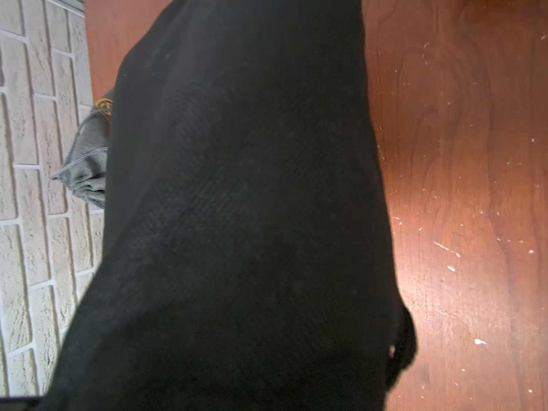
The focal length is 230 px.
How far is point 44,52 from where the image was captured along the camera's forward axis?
0.51 meters

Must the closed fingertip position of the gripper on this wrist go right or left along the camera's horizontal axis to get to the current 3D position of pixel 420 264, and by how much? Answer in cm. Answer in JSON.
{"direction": "right", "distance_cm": 14.1}

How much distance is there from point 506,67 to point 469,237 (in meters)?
0.12

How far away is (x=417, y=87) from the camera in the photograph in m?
0.22

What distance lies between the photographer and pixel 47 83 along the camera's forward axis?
51.2 centimetres

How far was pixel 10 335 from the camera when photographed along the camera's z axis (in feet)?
1.40

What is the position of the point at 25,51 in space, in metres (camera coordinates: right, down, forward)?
(-0.606, -0.352, 0.476)

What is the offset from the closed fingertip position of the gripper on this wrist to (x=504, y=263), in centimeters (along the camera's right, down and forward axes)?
(18.6, -0.8, 10.8)

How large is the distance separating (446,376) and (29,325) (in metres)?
0.75

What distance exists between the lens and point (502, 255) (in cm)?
20.3

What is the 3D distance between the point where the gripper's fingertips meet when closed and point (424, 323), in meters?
0.20

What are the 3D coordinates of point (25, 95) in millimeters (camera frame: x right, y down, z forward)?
(-601, -249, 475)

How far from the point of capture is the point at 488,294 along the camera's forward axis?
210 mm

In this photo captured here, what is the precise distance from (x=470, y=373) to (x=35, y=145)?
837mm

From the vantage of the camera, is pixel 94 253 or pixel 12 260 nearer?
pixel 12 260

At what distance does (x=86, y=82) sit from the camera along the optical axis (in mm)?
586

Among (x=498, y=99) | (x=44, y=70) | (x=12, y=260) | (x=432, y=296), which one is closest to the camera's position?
(x=498, y=99)

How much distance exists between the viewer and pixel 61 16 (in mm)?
516

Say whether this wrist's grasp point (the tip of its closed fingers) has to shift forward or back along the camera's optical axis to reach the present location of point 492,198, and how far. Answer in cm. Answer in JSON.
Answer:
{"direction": "forward", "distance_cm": 10.8}

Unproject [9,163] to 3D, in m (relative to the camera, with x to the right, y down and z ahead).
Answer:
(-0.603, -0.090, 0.444)

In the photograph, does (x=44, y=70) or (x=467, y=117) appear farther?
(x=44, y=70)

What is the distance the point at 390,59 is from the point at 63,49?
0.79 meters

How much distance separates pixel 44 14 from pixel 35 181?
1.269ft

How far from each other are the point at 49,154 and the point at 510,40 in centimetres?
80.4

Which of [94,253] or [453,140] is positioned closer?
[453,140]

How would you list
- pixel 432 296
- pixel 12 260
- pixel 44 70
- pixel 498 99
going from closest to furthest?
pixel 498 99
pixel 432 296
pixel 12 260
pixel 44 70

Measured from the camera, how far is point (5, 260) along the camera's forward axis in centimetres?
42.8
